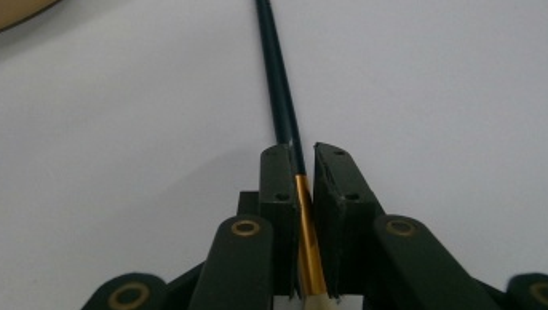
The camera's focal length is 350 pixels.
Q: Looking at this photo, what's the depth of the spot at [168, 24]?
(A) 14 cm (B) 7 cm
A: A
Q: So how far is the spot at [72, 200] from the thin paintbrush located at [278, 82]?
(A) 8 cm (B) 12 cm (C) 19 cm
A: A
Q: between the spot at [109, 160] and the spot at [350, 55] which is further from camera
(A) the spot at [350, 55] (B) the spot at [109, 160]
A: A
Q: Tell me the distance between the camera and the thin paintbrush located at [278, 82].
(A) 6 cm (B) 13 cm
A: B
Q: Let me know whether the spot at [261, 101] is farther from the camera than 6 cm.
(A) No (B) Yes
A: B
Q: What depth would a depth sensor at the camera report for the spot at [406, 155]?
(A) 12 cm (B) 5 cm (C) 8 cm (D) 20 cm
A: A
